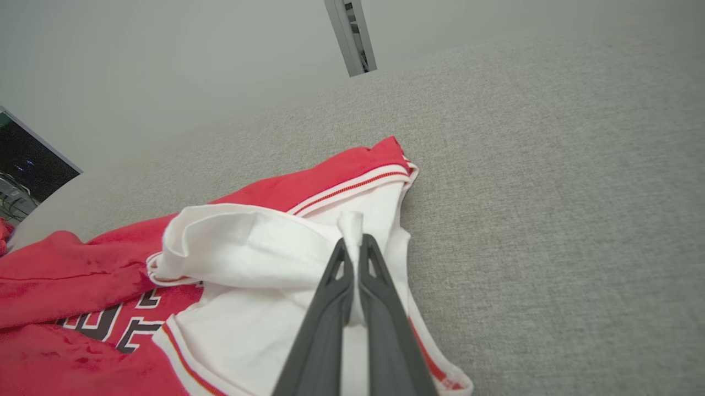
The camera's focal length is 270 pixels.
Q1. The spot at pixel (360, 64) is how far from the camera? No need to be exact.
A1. 0.61 m

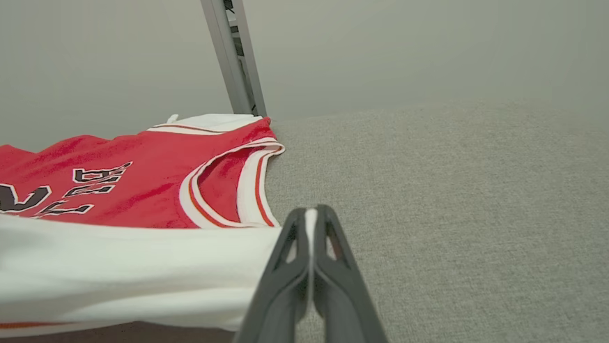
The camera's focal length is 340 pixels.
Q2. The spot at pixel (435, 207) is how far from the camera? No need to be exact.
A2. 0.24 m

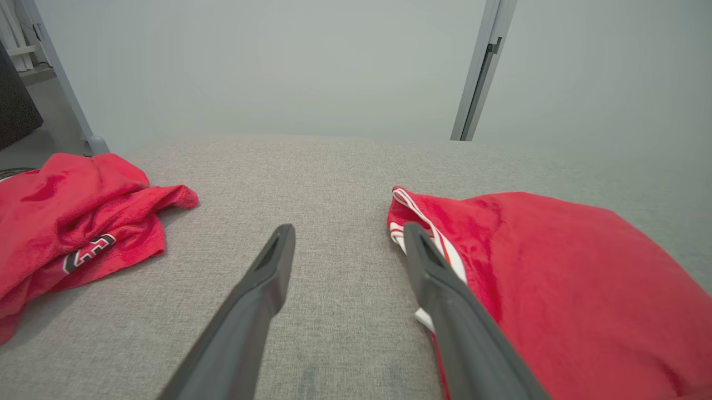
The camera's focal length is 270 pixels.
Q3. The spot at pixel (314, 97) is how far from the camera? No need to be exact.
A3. 0.66 m

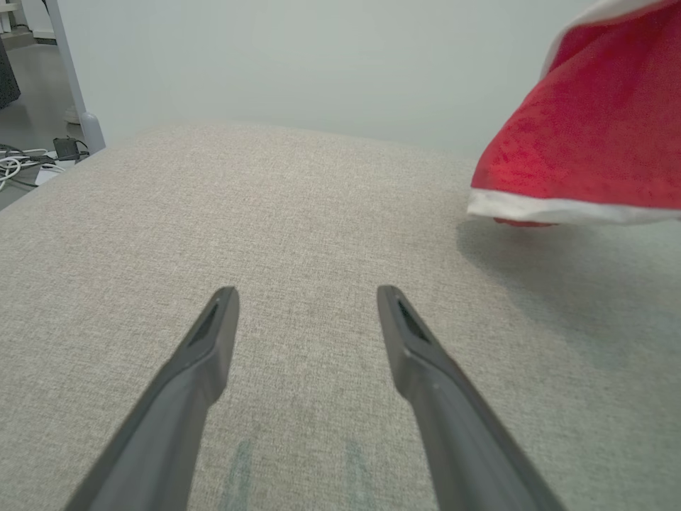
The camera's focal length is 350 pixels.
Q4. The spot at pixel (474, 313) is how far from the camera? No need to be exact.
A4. 0.21 m

